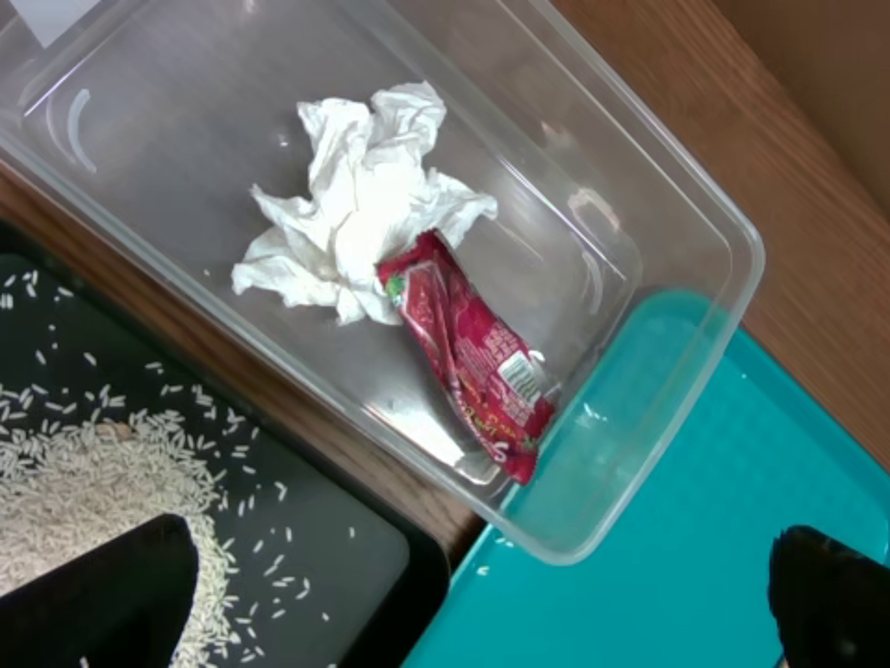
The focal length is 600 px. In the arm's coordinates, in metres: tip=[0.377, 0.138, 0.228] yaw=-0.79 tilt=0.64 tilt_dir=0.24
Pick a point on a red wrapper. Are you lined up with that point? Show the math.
Red wrapper: pixel (486, 368)
Where the gripper would land if it went straight down: (320, 434)
Error right in the image ≈ 0.081 m
Error up in the image ≈ 0.035 m
Image right, in the arm's axes = (cos(yaw), sin(yaw)) = (cos(-0.79), sin(-0.79)) = (0.704, -0.710)
Image up, in the arm's axes = (-sin(yaw), cos(yaw)) = (0.710, 0.704)
Move = error right * image right + error up * image up = 0.081 * (0.704, -0.710) + 0.035 * (0.710, 0.704) = (0.082, -0.033) m
New position = tip + move = (0.377, 0.138) + (0.082, -0.033) = (0.459, 0.105) m
Distance to move = sqrt(0.082^2 + (-0.033)^2) = 0.088 m
Lined up (within 0.02 m)? 0.088 >= 0.02, so no
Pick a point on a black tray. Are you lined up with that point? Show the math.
Black tray: pixel (379, 574)
Where the gripper would land if it went straight down: (320, 434)
Error right in the image ≈ 0.033 m
Error up in the image ≈ -0.073 m
Image right, in the arm's axes = (cos(yaw), sin(yaw)) = (cos(-0.79), sin(-0.79)) = (0.704, -0.710)
Image up, in the arm's axes = (-sin(yaw), cos(yaw)) = (0.710, 0.704)
Move = error right * image right + error up * image up = 0.033 * (0.704, -0.710) + (-0.073) * (0.710, 0.704) = (-0.029, -0.075) m
New position = tip + move = (0.377, 0.138) + (-0.029, -0.075) = (0.348, 0.063) m
Distance to move = sqrt((-0.029)^2 + (-0.075)^2) = 0.080 m
Lined up (within 0.02 m)? 0.080 >= 0.02, so no
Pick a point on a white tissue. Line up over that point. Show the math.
White tissue: pixel (379, 201)
Where the gripper would land if it went straight down: (320, 434)
Error right in the image ≈ 0.017 m
Error up in the image ≈ 0.110 m
Image right, in the arm's axes = (cos(yaw), sin(yaw)) = (cos(-0.79), sin(-0.79)) = (0.704, -0.710)
Image up, in the arm's axes = (-sin(yaw), cos(yaw)) = (0.710, 0.704)
Move = error right * image right + error up * image up = 0.017 * (0.704, -0.710) + 0.110 * (0.710, 0.704) = (0.090, 0.065) m
New position = tip + move = (0.377, 0.138) + (0.090, 0.065) = (0.467, 0.203) m
Distance to move = sqrt(0.090^2 + 0.065^2) = 0.111 m
Lined up to begin with (within 0.02 m)? 0.111 >= 0.02, so no
